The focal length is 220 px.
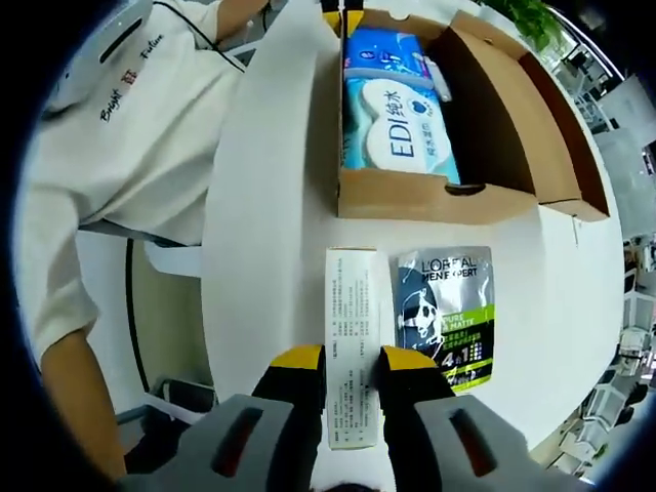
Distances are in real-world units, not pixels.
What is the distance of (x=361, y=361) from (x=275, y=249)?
0.131m

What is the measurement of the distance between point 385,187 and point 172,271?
36.3 cm

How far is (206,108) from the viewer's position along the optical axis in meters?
0.192

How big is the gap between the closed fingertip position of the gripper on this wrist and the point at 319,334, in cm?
6.9

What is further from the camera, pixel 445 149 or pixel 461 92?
pixel 461 92

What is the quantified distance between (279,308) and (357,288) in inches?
4.31

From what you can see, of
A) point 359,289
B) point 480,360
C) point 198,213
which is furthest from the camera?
point 198,213

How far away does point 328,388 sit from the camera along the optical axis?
0.090 meters

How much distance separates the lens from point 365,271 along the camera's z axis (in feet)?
0.346

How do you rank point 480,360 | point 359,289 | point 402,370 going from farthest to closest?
1. point 480,360
2. point 359,289
3. point 402,370

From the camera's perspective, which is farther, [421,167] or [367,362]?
[421,167]

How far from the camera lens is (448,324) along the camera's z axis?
0.602 ft

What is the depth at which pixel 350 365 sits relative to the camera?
0.094 m

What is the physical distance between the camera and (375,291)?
10.4 cm

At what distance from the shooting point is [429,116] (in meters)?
0.152

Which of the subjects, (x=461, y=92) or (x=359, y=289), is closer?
(x=359, y=289)

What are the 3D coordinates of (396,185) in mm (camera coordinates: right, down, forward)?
(30, -38, 121)

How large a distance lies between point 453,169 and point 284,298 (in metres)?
0.183

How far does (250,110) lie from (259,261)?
193mm

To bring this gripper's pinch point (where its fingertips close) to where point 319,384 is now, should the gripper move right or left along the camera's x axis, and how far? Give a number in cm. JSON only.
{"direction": "left", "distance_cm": 2.1}

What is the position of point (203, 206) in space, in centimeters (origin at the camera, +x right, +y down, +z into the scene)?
(-21.3, -6.5, 26.9)

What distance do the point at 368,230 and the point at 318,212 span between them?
0.161ft

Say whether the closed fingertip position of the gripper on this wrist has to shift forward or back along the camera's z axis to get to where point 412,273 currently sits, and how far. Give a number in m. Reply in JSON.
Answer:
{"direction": "forward", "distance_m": 0.062}

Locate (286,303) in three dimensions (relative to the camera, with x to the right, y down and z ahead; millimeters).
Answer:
(-53, 49, 185)

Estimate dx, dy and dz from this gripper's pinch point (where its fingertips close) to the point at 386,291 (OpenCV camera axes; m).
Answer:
(0.026, -0.017, 0.063)

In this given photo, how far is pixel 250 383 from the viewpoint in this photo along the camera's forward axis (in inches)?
6.76

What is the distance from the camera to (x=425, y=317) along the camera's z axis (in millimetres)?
183
